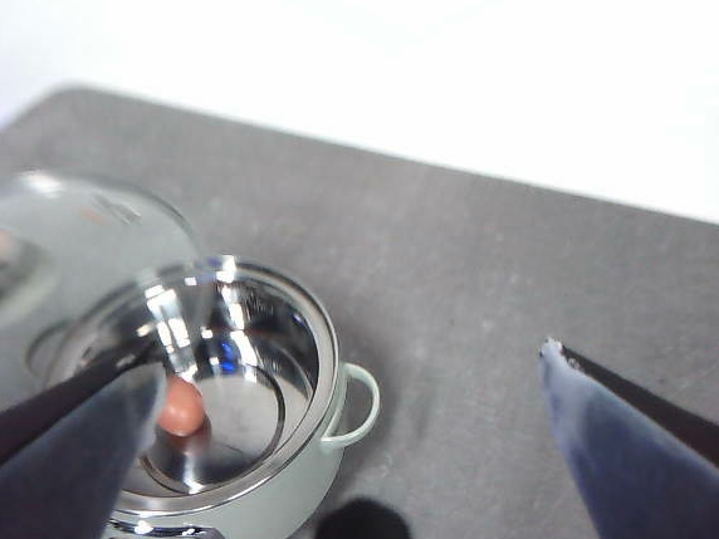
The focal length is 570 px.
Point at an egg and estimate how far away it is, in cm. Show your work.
Location: (182, 416)
Opposite edges: (178, 434), (190, 383)
Size in the image = √((190 - 178)² + (434 - 383)²) = 52 px
True size ≈ 4.6 cm
Distance from the camera = focal length · true size / size in the image = 570 · 4.6 / 52 = 50.4 cm
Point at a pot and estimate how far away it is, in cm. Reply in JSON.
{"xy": [233, 327], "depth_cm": 55.9}
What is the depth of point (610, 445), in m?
0.10
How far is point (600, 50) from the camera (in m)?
0.68
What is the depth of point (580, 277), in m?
0.71
